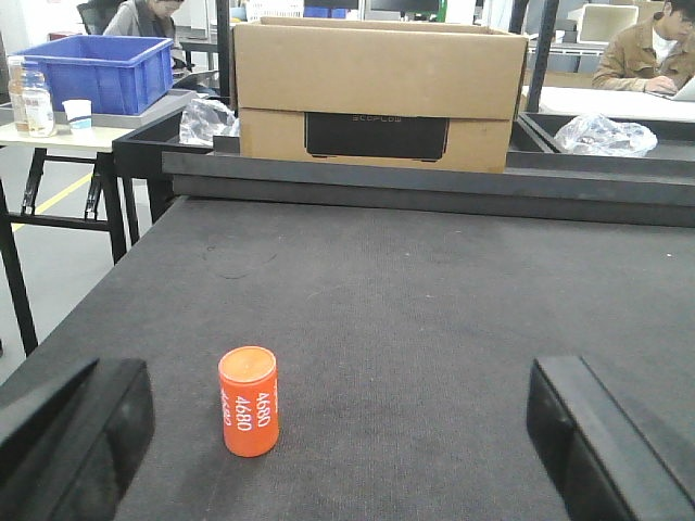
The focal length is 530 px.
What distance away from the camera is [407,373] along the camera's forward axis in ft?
1.82

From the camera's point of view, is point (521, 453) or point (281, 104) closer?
point (521, 453)

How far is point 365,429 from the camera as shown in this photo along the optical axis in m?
0.48

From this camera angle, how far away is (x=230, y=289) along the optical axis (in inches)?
27.33

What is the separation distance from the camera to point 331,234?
2.797 ft

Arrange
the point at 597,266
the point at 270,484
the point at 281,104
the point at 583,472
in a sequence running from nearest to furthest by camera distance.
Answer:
the point at 583,472 → the point at 270,484 → the point at 597,266 → the point at 281,104

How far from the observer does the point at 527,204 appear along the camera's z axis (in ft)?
3.06

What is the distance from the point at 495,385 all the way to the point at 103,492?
0.51 m

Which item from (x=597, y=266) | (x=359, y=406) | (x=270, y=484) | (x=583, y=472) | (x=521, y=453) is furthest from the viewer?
(x=597, y=266)

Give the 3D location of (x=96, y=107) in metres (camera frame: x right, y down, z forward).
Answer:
(-0.694, -0.376, 1.547)

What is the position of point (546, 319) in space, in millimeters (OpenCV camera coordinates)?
(252, 97, 658)

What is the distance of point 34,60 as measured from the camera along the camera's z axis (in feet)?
4.91

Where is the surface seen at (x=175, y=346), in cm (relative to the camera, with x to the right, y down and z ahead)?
(-17.7, 11.7, 58.6)

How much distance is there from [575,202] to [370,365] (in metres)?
0.55

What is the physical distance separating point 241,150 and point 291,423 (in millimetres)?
572

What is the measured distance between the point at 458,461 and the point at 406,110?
601 mm

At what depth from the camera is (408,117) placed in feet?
3.00

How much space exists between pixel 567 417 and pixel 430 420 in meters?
0.43

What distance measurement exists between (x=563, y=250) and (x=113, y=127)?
126.2cm

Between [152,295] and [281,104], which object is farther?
[281,104]

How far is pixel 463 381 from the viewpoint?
54.9cm

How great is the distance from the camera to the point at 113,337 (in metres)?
0.60
